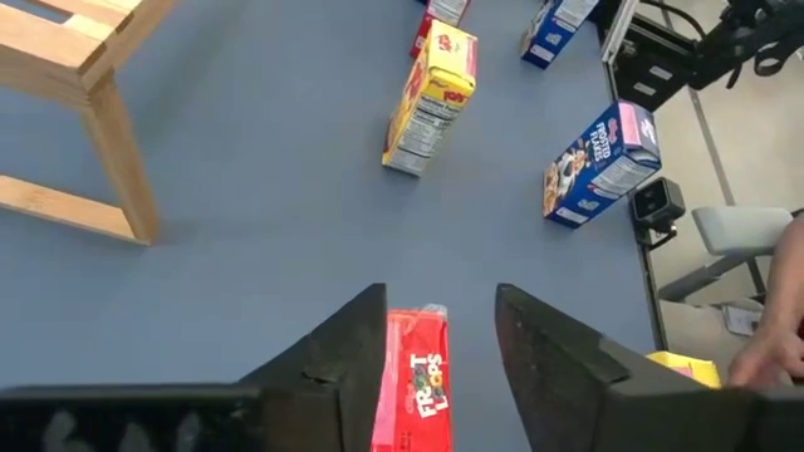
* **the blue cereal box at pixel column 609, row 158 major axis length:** 13.0 cm
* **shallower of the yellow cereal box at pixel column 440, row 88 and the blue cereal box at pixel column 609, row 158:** the yellow cereal box
